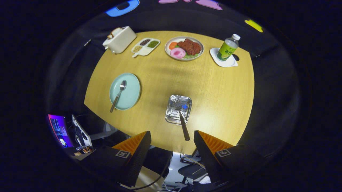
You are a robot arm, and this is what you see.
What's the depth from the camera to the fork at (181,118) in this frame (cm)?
About 26.3 cm
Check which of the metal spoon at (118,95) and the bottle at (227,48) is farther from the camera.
The metal spoon
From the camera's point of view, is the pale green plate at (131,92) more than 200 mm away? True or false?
True
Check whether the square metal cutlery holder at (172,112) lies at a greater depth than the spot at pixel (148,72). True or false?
False
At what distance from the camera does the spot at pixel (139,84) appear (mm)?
About 377 mm
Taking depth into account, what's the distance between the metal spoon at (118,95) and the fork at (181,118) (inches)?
About 13.9 in
